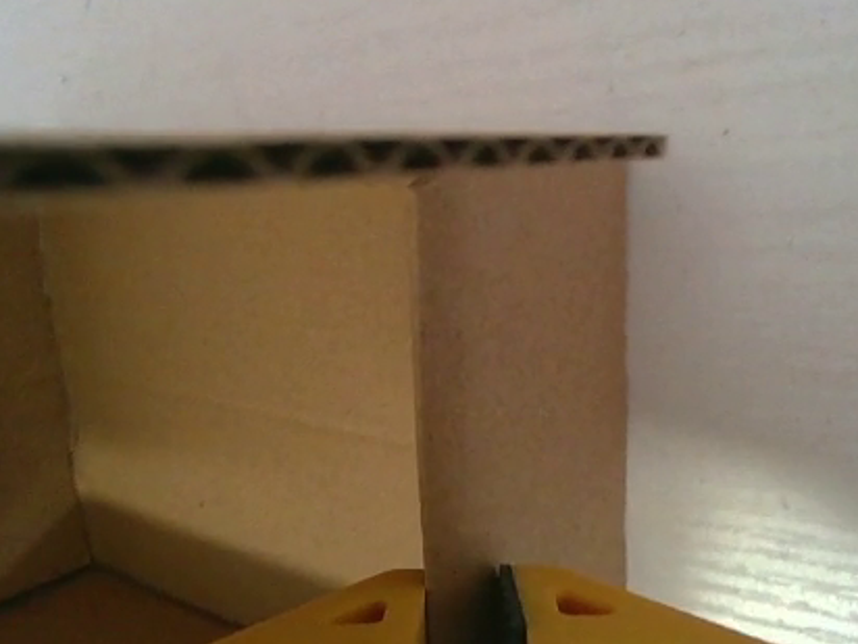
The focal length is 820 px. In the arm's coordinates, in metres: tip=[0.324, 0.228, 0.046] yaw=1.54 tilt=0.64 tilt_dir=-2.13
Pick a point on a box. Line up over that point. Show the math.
Box: at (213, 384)
Where the gripper would land: (487, 610)
Gap right in the image ~ -0.078 m
Gap up in the image ~ 0.011 m
Image right, in the arm's axes = (cos(yaw), sin(yaw)) = (cos(1.54), sin(1.54)) = (0.031, 1.000)
Image up, in the arm's axes = (-sin(yaw), cos(yaw)) = (-1.000, 0.031)
Move = gap right * image right + gap up * image up = -0.078 * (0.031, 1.000) + 0.011 * (-1.000, 0.031) = (-0.013, -0.078) m
Target = tip + move = (0.324, 0.228) + (-0.013, -0.078) = (0.311, 0.150) m
Distance to move = sqrt((-0.013)**2 + (-0.078)**2) = 0.079 m
Lined up before moving (within 0.02 m)? 0.079 >= 0.02, so no
